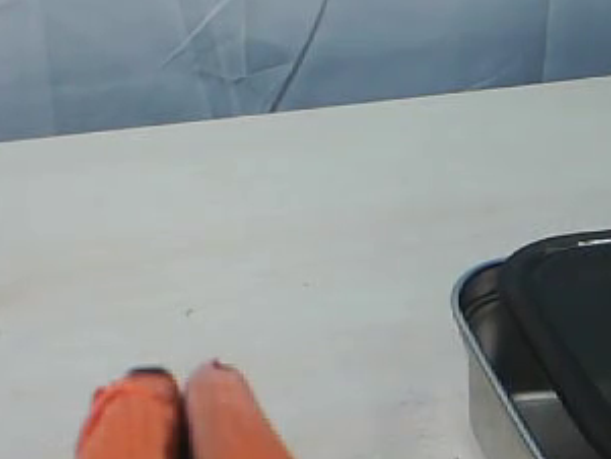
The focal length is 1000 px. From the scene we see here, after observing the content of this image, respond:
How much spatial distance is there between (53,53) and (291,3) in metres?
0.19

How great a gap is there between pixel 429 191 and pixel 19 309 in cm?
25.6

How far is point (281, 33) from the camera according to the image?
0.79 meters

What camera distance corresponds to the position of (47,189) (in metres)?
0.62

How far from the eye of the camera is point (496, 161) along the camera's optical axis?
652 millimetres

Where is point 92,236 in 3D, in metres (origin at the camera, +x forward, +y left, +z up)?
(0.567, 0.123, -0.004)

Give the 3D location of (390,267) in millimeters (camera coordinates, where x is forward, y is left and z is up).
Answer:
(542, -44, -20)

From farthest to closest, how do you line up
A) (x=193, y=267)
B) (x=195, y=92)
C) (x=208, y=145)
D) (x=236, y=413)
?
(x=195, y=92) → (x=208, y=145) → (x=193, y=267) → (x=236, y=413)

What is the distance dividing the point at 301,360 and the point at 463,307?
0.323 ft

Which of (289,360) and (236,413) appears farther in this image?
(289,360)

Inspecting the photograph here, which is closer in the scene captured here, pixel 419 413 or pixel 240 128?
pixel 419 413

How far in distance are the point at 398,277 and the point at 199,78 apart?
0.32m

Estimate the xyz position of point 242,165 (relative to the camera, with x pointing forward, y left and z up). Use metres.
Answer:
(0.646, 0.040, 0.041)

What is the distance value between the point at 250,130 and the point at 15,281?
0.23m

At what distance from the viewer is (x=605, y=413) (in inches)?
13.13

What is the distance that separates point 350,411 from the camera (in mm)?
443

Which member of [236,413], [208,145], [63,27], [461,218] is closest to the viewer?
[236,413]

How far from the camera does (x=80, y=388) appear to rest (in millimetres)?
450

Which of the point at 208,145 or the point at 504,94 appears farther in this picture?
the point at 504,94

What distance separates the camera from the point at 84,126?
2.566 feet

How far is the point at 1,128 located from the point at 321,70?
0.26 meters

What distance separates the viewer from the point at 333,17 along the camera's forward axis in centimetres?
79.1

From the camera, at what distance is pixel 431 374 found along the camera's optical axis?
18.34 inches
